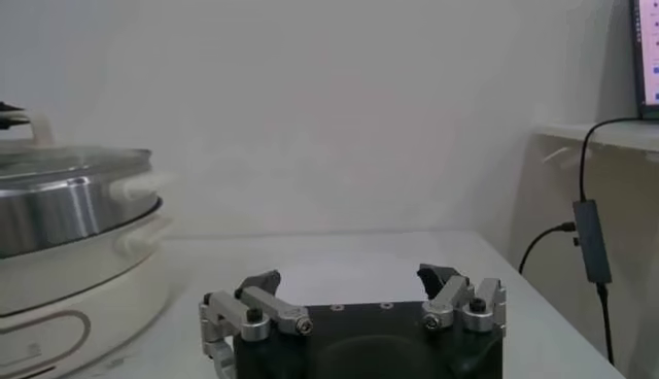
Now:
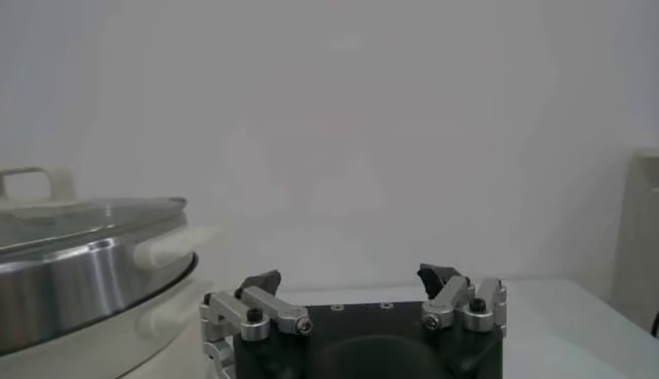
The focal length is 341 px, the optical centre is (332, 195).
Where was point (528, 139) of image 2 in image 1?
[453, 112]
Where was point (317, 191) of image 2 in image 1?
[270, 148]
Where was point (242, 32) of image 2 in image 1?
out of view
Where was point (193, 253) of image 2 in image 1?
[157, 196]
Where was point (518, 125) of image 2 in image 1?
[446, 99]
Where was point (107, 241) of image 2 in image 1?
[83, 179]
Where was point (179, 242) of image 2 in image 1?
[148, 182]
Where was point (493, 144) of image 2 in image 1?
[424, 115]
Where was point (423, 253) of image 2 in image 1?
[361, 207]
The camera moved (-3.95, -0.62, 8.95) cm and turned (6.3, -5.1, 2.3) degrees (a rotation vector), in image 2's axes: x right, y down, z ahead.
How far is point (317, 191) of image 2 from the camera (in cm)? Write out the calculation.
Match in image 1: (270, 148)
Lens distortion: small
Corrected for the turn = (270, 148) rotated by (-6.3, 5.1, -2.3) degrees = (300, 188)
Shift in x = 300 − 317 = -17 px
Pixels from centre = 300 − 332 = -32 px
Depth = (focal length × move right − pixels from centre × move ahead) / shift = (341 × (-3.95) − (-32) × 8.95) / (-17) = (-1346.95 − (-286.4)) / (-17) = -1060.55 / (-17) = 62.4 cm
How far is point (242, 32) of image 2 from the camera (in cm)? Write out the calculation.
Match in image 1: out of view, so can't triangulate
Depth ≈ 58.5 cm
